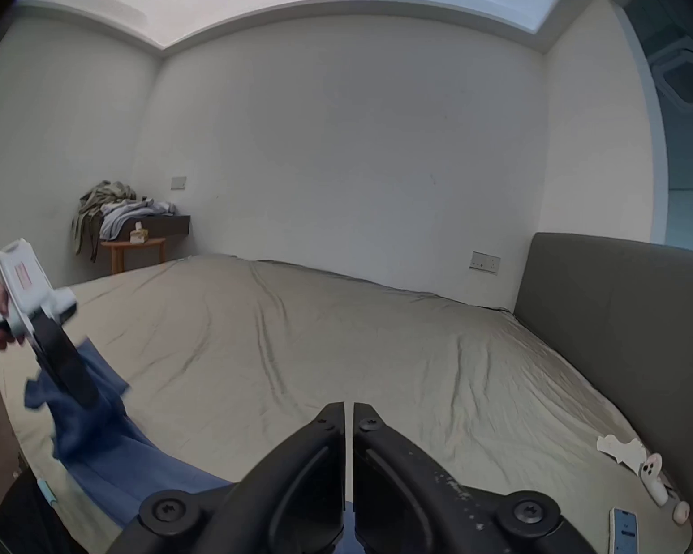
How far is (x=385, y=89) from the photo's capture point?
125.0cm

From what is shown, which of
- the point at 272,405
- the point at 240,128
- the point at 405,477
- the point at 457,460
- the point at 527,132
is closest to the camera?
the point at 405,477

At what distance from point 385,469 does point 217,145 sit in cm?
200.0

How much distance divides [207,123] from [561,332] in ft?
8.090

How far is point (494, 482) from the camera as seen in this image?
26.4cm

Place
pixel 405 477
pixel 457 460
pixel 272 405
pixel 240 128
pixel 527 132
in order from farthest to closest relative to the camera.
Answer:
pixel 240 128, pixel 527 132, pixel 272 405, pixel 457 460, pixel 405 477

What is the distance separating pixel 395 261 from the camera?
56.29 inches

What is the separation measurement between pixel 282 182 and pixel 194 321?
3.579 feet

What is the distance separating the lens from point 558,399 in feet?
1.543

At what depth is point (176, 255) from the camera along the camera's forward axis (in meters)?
1.746

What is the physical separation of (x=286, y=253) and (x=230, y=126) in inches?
40.02

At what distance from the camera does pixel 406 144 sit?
4.252ft

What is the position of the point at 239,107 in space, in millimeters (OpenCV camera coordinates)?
(-749, -1196, 1440)

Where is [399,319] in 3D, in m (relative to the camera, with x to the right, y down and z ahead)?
(0.203, 0.162, 0.943)

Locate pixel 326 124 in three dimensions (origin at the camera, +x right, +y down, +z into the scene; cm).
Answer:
(-12.4, -91.9, 136.1)

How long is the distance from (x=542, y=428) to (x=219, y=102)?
7.841 feet

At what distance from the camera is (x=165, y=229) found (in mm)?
1422

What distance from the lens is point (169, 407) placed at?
0.330m

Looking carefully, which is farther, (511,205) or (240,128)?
(240,128)

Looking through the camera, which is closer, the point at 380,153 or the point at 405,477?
the point at 405,477

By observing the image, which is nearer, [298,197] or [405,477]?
[405,477]

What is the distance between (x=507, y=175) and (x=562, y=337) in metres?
0.941

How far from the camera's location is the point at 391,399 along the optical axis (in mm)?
473
